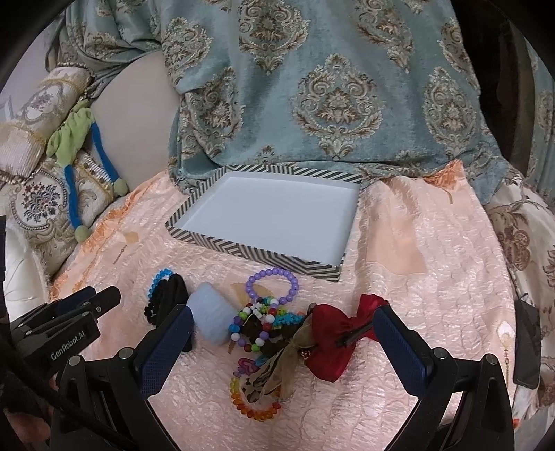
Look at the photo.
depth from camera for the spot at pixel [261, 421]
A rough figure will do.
16 cm
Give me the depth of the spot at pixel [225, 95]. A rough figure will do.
45 cm
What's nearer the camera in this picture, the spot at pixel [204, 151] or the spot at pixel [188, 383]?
the spot at pixel [188, 383]
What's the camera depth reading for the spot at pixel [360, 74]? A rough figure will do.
34 cm
